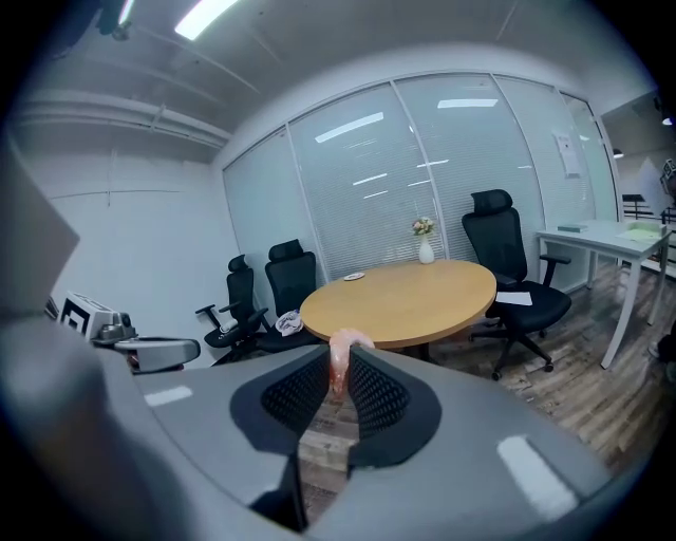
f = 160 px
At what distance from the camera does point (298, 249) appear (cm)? 143.2 centimeters
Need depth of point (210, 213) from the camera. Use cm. 162.4 centimeters
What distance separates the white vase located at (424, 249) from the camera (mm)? 981 millimeters
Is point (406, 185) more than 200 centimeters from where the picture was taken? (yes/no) no
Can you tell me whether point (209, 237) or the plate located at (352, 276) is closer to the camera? the plate located at (352, 276)
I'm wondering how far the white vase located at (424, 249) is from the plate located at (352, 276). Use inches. 20.9 inches
